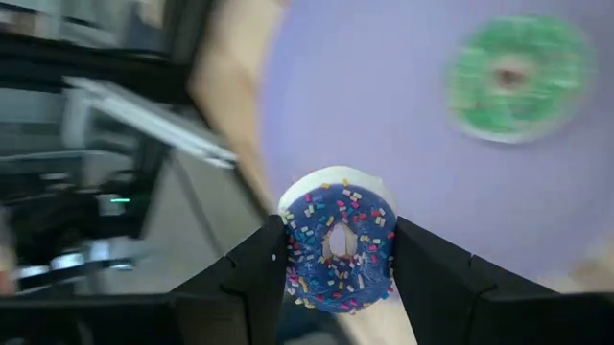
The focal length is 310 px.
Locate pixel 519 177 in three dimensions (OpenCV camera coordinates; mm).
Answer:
(84, 2, 122)

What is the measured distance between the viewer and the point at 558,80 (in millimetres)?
111

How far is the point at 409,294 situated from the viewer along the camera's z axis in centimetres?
8.8

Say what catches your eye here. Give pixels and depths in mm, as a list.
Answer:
- small green donut [514,78]: 121 mm

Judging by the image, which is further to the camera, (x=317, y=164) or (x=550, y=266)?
(x=317, y=164)

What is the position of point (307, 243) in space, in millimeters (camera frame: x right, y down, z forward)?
(0, 22, 98)

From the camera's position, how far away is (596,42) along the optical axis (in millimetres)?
104

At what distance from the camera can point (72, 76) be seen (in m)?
0.263

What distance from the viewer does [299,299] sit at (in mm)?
102

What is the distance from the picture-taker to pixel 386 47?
0.548ft

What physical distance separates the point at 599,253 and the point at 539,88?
6.7 centimetres

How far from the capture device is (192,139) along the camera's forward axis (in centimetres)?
29.3

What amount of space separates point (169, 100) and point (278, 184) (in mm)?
192

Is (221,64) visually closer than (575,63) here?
No

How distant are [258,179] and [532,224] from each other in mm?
196

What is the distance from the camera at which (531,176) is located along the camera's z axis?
119 millimetres

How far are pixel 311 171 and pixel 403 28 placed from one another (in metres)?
0.097

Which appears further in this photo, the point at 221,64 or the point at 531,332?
the point at 221,64
